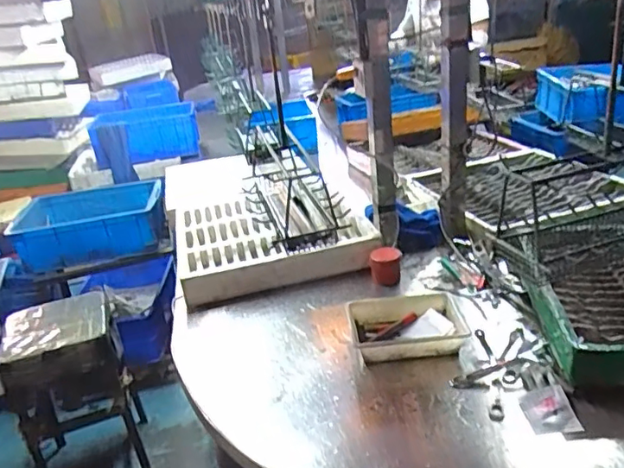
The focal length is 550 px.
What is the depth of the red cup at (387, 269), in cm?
147.5
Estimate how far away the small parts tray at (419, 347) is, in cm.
122.8
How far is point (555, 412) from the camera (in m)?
0.96
